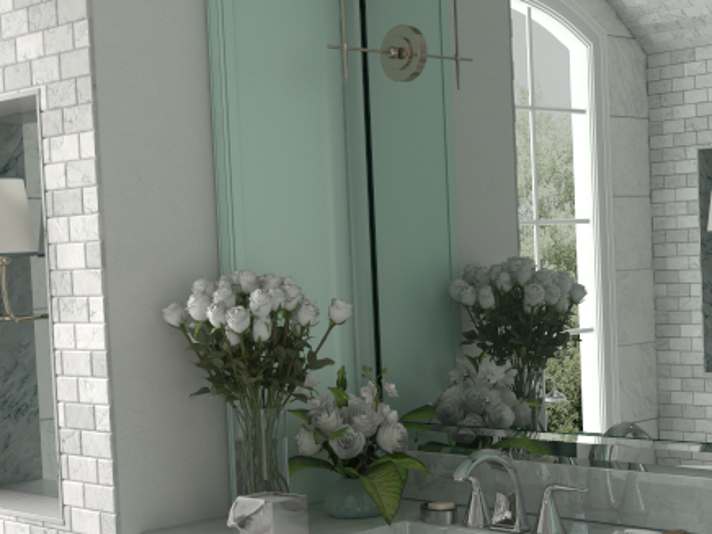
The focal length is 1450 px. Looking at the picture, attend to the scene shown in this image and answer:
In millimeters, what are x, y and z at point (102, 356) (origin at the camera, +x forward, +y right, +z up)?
(3543, -621, -220)

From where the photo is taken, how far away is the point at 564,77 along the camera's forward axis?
3.49m

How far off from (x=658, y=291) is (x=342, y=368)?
2.76 ft

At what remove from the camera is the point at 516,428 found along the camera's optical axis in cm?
363

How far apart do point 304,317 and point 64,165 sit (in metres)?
0.73

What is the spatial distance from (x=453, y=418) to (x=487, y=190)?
2.00 feet

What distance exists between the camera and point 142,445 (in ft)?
11.8

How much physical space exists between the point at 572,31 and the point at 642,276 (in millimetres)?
613

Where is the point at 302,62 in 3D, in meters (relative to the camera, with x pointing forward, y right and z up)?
(3.93, -0.14, 0.55)

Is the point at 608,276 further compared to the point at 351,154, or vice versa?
the point at 351,154

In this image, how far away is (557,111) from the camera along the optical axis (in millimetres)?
3509

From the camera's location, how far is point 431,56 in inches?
150

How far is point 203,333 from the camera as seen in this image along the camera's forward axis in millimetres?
3522

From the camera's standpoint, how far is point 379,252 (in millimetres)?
3966

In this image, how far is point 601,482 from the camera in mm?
3432

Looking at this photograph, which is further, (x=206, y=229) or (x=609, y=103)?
(x=206, y=229)

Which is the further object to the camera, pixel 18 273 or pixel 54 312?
pixel 18 273

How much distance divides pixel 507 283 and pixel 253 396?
0.70 m

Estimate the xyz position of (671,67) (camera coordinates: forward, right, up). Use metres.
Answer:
(3.27, 0.71, 0.45)

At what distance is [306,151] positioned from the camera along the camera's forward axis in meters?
3.92

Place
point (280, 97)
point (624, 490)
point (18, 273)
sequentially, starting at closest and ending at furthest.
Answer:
point (624, 490)
point (280, 97)
point (18, 273)

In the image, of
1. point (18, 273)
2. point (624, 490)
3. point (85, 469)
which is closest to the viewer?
point (624, 490)

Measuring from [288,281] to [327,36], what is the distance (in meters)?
0.80
